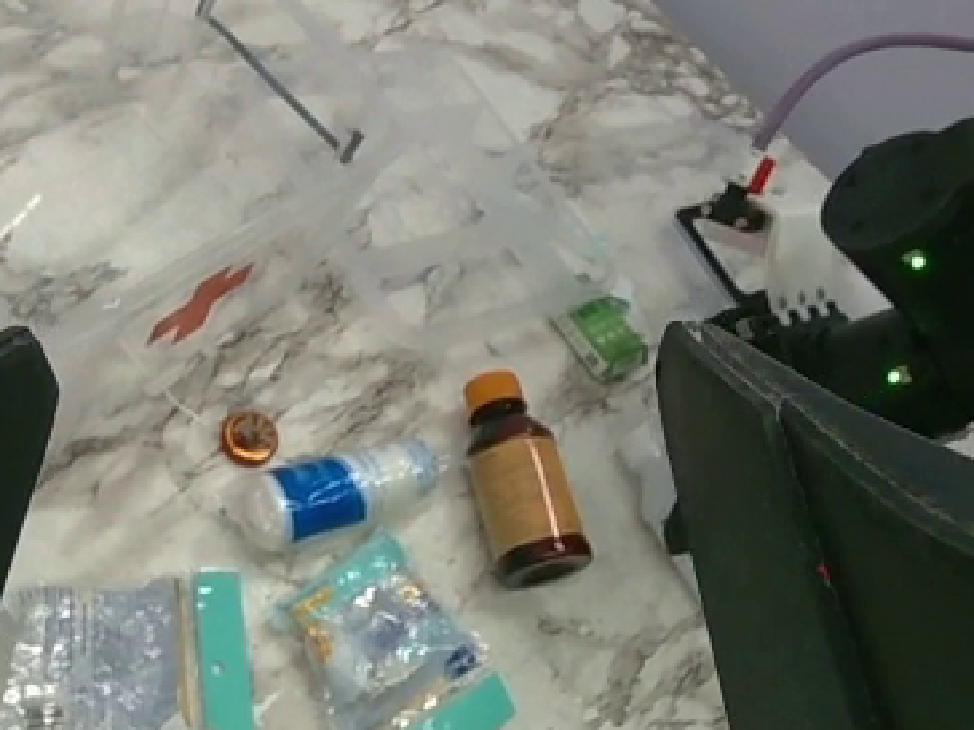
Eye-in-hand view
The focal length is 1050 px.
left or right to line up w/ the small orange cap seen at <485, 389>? right
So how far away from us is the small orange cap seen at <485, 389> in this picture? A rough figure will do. 52 centimeters
